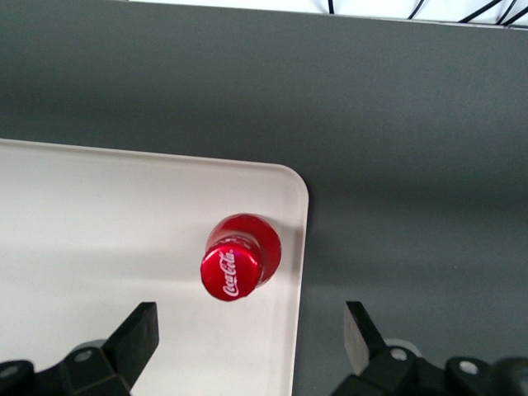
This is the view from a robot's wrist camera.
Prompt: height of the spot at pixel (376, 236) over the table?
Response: 0.0 centimeters.

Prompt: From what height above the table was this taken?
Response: 32.7 centimeters.

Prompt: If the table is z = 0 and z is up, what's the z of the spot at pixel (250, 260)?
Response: 18.2 centimeters.

